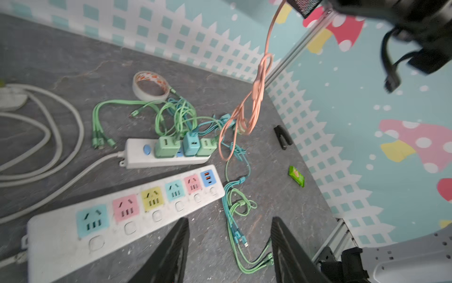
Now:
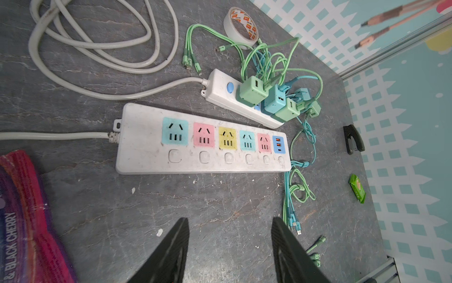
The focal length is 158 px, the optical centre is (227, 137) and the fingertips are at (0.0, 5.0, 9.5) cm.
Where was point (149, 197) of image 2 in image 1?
out of view
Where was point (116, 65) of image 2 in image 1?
[15, 181]
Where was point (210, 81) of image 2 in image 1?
[125, 152]
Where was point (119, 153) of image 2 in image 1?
[30, 272]
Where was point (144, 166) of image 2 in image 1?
[62, 270]
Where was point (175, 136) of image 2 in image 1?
[93, 224]
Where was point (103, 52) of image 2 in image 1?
out of view
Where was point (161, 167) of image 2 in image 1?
[83, 261]
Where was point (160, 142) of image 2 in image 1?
[77, 238]
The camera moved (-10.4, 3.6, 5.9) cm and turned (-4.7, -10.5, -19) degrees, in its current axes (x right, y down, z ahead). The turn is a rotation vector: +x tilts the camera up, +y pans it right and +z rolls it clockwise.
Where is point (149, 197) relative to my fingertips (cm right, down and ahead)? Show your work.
In image 1: out of view, so can't triangulate
Depth ≈ 20.0 cm
Right of the camera ≈ -10.0 cm
Down from the camera ≈ 7.2 cm
Offset = (right, down, depth) - fingertips = (-10.0, 7.2, 20.0) - (0.0, 5.0, 9.5) = (-10.0, 2.2, 10.5) cm
Is that point where the fingertips would close? no
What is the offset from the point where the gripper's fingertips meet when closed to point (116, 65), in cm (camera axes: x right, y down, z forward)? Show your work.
In image 1: (15, 181)
Lens distortion: small, but non-square pixels can throw off triangulation
Depth ≈ 21.3 cm
Right of the camera ≈ -15.0 cm
Down from the camera ≈ -9.1 cm
Offset = (right, down, depth) - fingertips = (-15.0, -9.1, 21.3) - (0.0, 5.0, 9.5) = (-15.0, -14.1, 11.8) cm
Is that point where the fingertips would close? no
